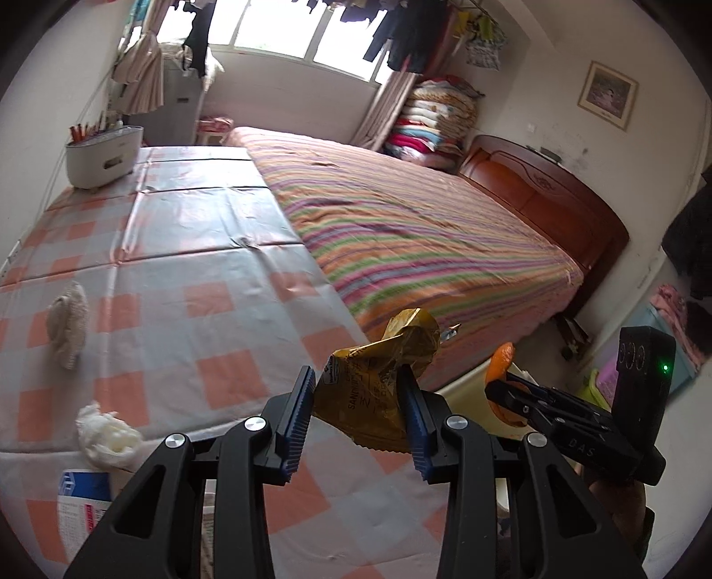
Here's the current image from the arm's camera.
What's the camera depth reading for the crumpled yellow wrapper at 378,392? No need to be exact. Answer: 10 centimeters
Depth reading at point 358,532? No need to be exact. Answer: 15 centimeters
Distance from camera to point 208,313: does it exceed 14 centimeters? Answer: yes
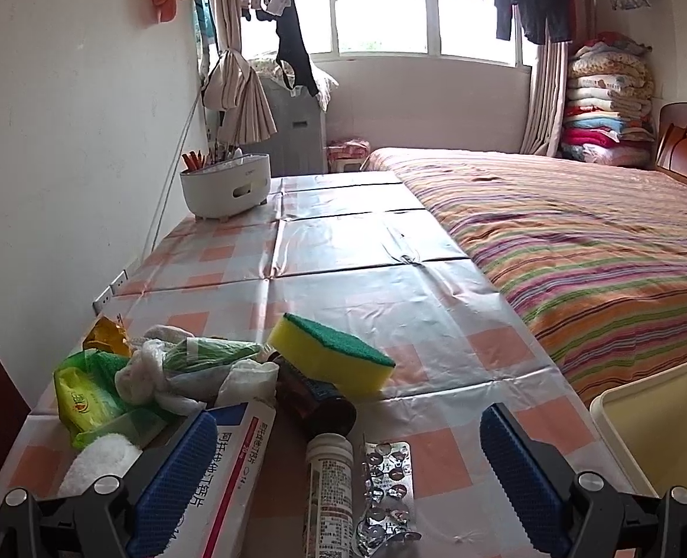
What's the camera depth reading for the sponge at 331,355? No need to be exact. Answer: 24 centimeters
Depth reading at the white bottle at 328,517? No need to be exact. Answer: 17 centimeters
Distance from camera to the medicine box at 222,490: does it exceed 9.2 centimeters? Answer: yes
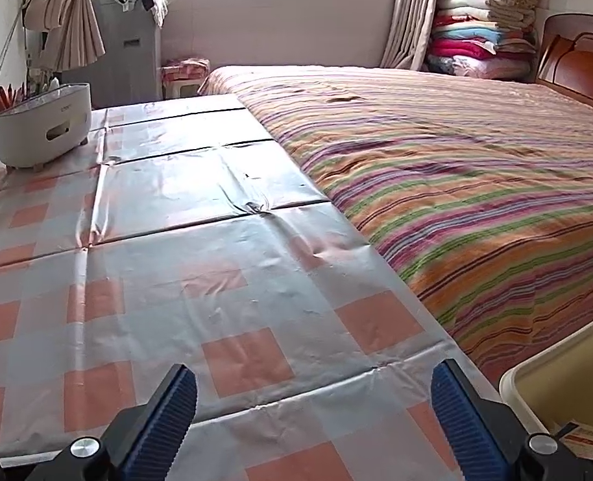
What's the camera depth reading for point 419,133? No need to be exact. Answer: 76 centimeters
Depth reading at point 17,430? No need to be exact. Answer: 21 centimeters
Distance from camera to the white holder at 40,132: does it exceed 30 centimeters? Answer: yes
